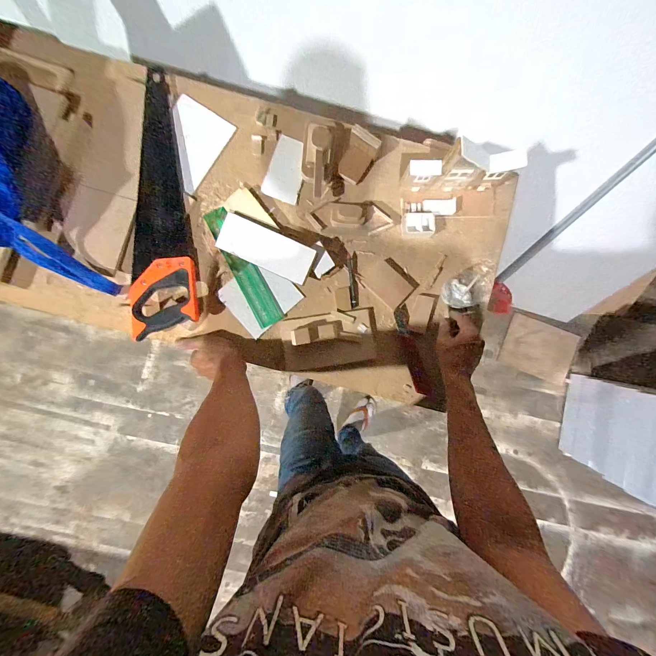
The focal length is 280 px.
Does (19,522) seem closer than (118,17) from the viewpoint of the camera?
No

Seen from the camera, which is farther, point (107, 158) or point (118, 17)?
point (118, 17)

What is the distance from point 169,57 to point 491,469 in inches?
48.65

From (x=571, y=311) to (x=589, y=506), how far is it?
36.08 inches

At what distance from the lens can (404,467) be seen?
1.27 meters

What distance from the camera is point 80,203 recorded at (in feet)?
1.62

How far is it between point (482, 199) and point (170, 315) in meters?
0.66

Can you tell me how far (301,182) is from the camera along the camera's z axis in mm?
562

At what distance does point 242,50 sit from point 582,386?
1.77 m

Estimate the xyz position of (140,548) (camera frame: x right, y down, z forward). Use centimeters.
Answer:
(-14.7, 17.3, 22.1)

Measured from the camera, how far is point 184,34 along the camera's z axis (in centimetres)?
76.0

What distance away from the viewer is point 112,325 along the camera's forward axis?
55.7 cm

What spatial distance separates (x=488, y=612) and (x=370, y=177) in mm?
639

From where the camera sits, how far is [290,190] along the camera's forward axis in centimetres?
56.4

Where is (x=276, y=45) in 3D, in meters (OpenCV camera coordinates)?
(-0.141, -0.776, 0.776)

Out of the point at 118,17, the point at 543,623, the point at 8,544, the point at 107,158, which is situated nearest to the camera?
the point at 543,623

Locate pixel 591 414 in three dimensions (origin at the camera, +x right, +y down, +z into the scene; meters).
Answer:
(1.123, 0.369, 1.201)

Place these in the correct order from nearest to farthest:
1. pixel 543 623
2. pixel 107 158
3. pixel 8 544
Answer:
pixel 543 623, pixel 107 158, pixel 8 544

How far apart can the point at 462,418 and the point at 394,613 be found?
289 mm

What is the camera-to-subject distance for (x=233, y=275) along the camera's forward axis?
1.820 ft

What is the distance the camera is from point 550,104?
2.504ft

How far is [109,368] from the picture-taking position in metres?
1.29

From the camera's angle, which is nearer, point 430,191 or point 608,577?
point 430,191
